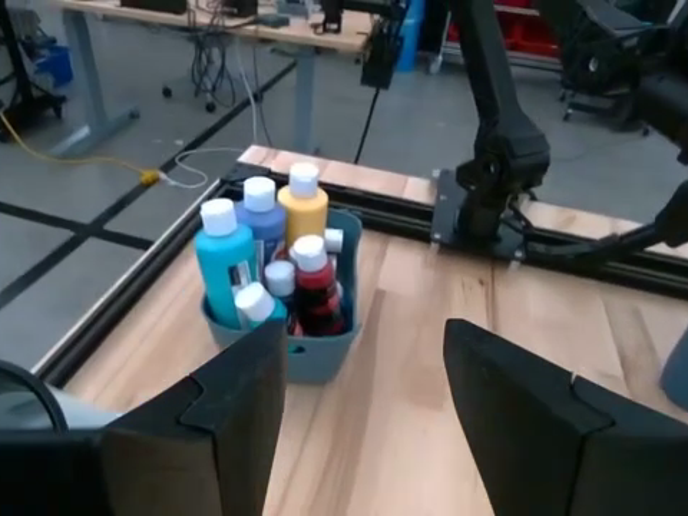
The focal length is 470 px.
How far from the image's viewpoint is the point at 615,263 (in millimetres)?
637

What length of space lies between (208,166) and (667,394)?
2386 millimetres

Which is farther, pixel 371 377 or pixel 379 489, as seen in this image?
pixel 371 377

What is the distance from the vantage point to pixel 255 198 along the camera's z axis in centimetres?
40.5

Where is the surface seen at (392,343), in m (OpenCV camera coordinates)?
(0.051, 0.092, 0.500)

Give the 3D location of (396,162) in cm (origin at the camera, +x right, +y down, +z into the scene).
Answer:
(30.9, -57.0, 279.8)

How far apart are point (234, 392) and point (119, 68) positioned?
413.9 cm

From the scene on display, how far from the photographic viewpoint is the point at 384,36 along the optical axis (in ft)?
6.51

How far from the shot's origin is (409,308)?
1.783ft

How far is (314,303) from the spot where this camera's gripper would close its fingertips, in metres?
0.32

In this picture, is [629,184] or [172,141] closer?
[172,141]

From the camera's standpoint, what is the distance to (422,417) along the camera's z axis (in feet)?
1.41

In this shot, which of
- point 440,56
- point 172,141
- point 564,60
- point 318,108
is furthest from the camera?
point 440,56

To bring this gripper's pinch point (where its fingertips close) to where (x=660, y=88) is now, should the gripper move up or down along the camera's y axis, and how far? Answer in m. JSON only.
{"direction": "up", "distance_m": 0.163}

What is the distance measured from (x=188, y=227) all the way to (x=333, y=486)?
0.38 m

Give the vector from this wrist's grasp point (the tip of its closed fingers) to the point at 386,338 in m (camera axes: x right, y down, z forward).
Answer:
(0.039, 0.067, 0.393)

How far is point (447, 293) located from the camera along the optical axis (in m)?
0.57

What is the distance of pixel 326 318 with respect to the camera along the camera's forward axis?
0.43 m

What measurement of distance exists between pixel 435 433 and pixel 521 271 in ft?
0.96

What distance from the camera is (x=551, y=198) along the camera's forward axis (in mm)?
2644

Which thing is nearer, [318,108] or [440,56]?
[318,108]

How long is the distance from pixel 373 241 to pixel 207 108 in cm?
283.9

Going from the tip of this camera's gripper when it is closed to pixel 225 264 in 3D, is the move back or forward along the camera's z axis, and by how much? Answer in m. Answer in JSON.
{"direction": "forward", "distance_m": 0.265}

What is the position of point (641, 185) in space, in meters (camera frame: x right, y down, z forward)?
(1.821, -0.444, 2.897)

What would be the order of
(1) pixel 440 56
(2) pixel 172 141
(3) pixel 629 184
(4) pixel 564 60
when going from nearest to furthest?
(4) pixel 564 60
(2) pixel 172 141
(3) pixel 629 184
(1) pixel 440 56

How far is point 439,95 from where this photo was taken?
384.1cm

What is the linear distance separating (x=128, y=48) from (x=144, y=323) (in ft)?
13.88
